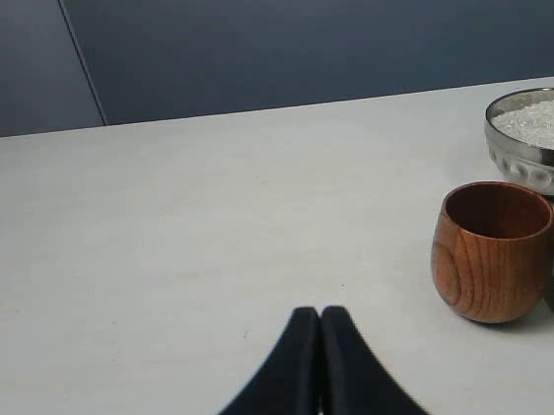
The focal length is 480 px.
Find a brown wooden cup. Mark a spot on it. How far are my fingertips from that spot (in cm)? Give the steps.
Where the fingertips would meet: pixel (320, 344), depth ≈ 12.0 cm
Brown wooden cup: pixel (485, 250), depth ≈ 28.6 cm
Forward = object depth - fingertip depth = 28.6 - 12.0 = 16.6 cm
Right of the fingertips ≈ 9.9 cm
Down from the fingertips ≈ -1.1 cm
Total distance = √(forward² + right² + down²) = √(16.6² + 9.9² + (-1.1)²) = 19.4 cm
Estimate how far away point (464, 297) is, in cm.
31.0
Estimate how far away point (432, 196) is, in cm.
46.5
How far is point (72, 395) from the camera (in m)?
0.311
